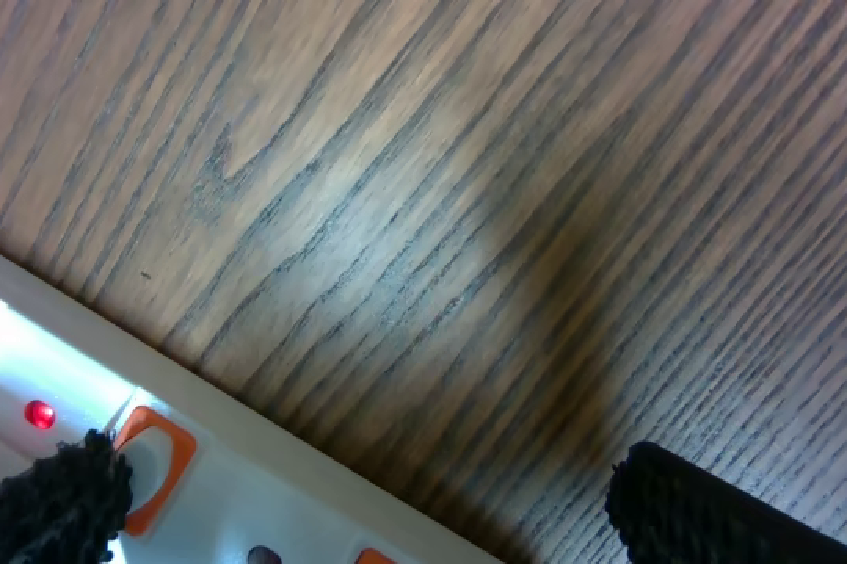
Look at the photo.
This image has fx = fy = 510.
Question: I want to touch the red light located at (36,415). How should I move, in my own frame? In millimeters, please. Positive means right and up and forward.
Answer: -70, 3, 10

Question: Looking at this frame, should the TCP go left to align with the orange-framed switch located at (152,461)?
Answer: Yes.

